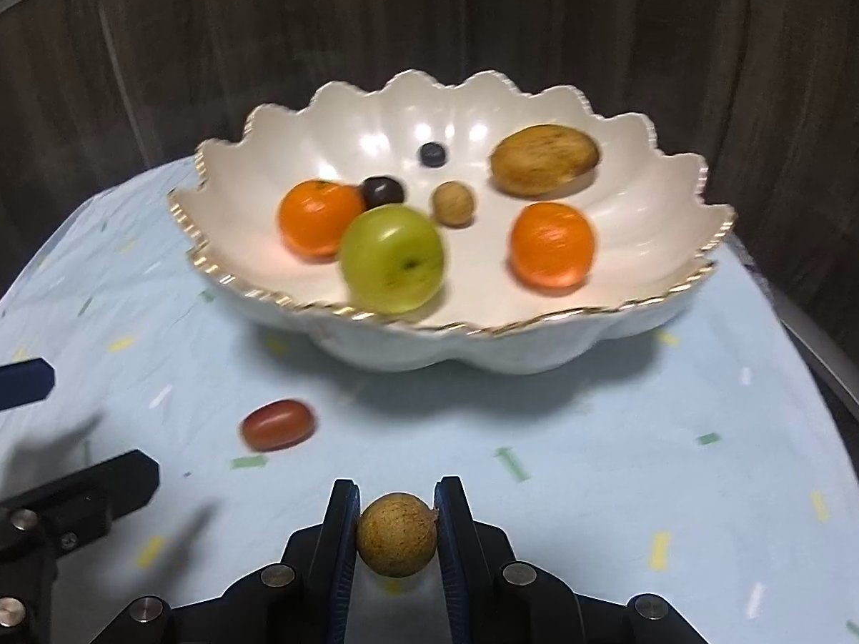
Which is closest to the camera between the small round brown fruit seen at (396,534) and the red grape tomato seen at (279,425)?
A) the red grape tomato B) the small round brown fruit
B)
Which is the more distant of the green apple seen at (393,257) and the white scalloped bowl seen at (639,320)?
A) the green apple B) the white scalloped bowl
A)
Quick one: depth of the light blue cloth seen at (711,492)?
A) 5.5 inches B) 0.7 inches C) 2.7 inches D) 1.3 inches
A)
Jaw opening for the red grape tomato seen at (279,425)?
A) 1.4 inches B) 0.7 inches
B)
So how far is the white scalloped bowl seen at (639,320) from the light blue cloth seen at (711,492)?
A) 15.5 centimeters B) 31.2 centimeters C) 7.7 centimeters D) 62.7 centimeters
C)
